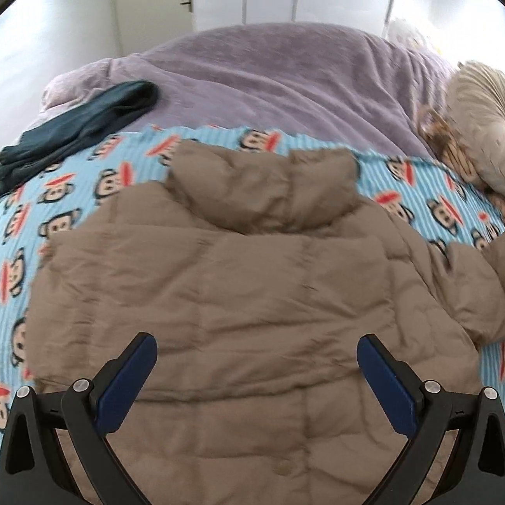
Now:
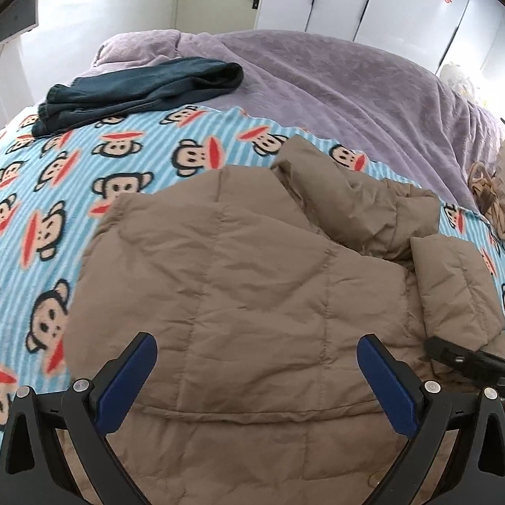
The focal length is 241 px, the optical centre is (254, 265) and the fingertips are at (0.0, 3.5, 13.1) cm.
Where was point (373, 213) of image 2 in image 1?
[259, 191]
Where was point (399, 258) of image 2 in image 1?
[303, 228]
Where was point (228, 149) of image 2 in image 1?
[137, 168]
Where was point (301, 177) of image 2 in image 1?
[179, 178]
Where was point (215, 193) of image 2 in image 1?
[109, 216]
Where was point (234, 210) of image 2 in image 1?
[118, 227]
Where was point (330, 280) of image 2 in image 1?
[200, 268]
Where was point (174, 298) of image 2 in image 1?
[77, 306]
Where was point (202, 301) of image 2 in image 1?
[95, 304]
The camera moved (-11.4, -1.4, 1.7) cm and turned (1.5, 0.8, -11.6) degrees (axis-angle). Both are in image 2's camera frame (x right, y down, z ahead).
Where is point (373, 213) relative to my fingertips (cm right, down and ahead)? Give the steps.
Same point in image 1: (259, 191)
Lens distortion: too large to triangulate
Depth by eye: about 23.4 cm
Right of the camera: about 12.9 cm
Down from the camera: about -5.6 cm
From the fingertips = (right, down, depth) - fingertips = (12.9, -5.6, 23.4) - (0.0, 3.5, 13.1) = (12.9, -9.1, 10.3) cm
Between the fingers? no
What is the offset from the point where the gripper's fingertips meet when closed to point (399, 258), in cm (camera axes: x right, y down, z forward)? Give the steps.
Same point in image 1: (303, 228)
Lens distortion: too large to triangulate
Depth by eye: about 24.7 cm
Right of the camera: about 17.0 cm
Down from the camera: about -0.8 cm
From the fingertips = (right, down, depth) - fingertips = (17.0, -0.8, 24.7) - (0.0, 3.5, 13.1) = (17.0, -4.3, 11.6) cm
Between the fingers? no
